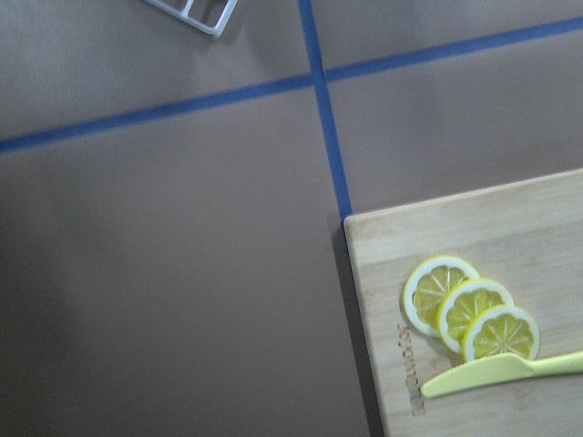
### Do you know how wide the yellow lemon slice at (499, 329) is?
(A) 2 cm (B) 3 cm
(B) 3 cm

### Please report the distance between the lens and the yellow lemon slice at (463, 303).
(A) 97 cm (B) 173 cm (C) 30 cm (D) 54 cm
(C) 30 cm

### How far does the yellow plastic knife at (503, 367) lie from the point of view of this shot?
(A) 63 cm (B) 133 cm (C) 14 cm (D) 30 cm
(D) 30 cm

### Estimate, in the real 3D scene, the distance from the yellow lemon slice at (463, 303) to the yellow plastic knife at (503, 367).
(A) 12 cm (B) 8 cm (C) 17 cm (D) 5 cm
(D) 5 cm

